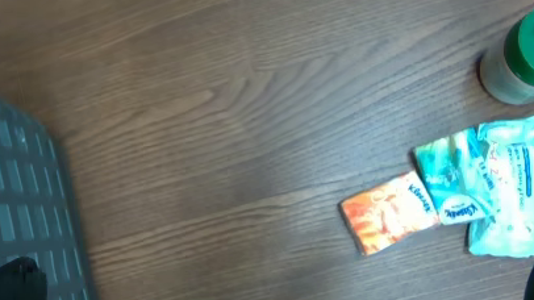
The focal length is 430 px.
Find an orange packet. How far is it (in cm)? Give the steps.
Position in the image: (391, 211)
Opposite edges: (351, 230), (429, 195)
Size in the image = sqrt((429 - 351)^2 + (230 - 195)^2) = 85 px
Real size: about 7.5 cm
Depth = focal length * real size / size in the image = 430 * 7.5 / 85 = 37.9 cm
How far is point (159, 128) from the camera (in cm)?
44.0
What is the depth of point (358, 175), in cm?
41.2
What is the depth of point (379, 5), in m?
0.44
